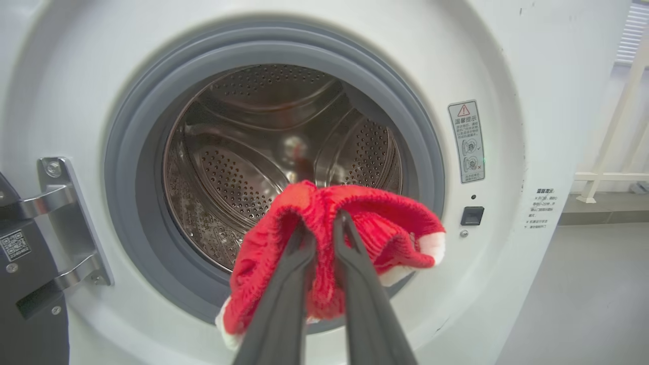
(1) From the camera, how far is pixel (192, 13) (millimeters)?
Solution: Approximately 176 millimeters.
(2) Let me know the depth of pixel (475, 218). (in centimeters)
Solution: Approximately 26 centimeters.
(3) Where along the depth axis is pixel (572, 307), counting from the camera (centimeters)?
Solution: Approximately 70 centimeters.
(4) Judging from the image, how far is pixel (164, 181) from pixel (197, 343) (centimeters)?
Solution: Approximately 20 centimeters.
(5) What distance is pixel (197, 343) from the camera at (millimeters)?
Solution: Approximately 296 millimeters.
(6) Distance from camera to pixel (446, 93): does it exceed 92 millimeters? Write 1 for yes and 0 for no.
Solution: 1
